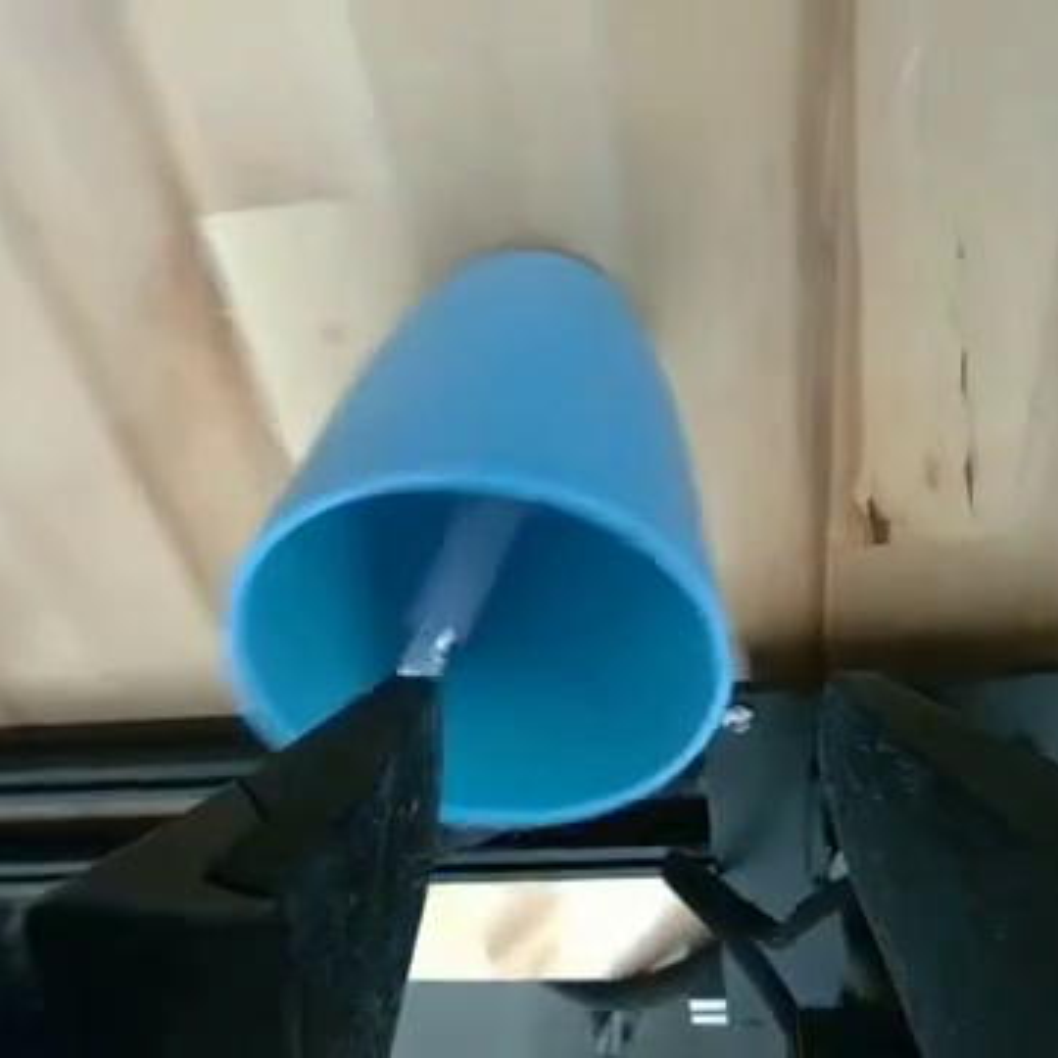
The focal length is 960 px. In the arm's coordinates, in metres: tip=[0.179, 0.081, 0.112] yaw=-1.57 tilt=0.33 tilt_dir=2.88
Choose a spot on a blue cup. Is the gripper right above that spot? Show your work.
Blue cup: pixel (506, 407)
Spot straight below the gripper: (651, 439)
Gap right in the picture ≈ -0.020 m
Gap up in the picture ≈ 0.014 m
Picture right, in the arm's axes = (cos(yaw), sin(yaw)) = (cos(-1.57), sin(-1.57)) = (0.001, -1.000)
Picture up, in the arm's axes = (-sin(yaw), cos(yaw)) = (1.000, 0.001)
Move = gap right × picture right + gap up × picture up = -0.020 × (0.001, -1.000) + 0.014 × (1.000, 0.001) = (0.014, 0.020) m
Goal = tip + move = (0.179, 0.081) + (0.014, 0.020) = (0.193, 0.101) m
Length of the move = √(0.014² + 0.020²) = 0.024 m
Lined up (within 0.02 m)? 0.024 ≥ 0.02, so no
